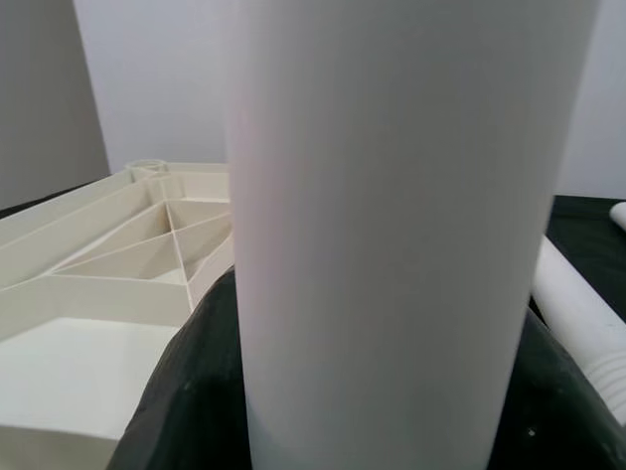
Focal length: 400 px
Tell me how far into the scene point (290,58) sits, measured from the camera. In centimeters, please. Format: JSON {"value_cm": 4.7}
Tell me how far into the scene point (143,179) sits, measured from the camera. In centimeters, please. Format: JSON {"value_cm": 51.6}
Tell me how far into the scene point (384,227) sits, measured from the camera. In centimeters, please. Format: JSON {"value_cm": 5.1}
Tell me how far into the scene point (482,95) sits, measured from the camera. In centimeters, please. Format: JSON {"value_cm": 4.5}
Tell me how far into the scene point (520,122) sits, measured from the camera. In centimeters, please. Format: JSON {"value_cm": 4.7}
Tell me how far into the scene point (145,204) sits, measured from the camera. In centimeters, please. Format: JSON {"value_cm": 49.9}
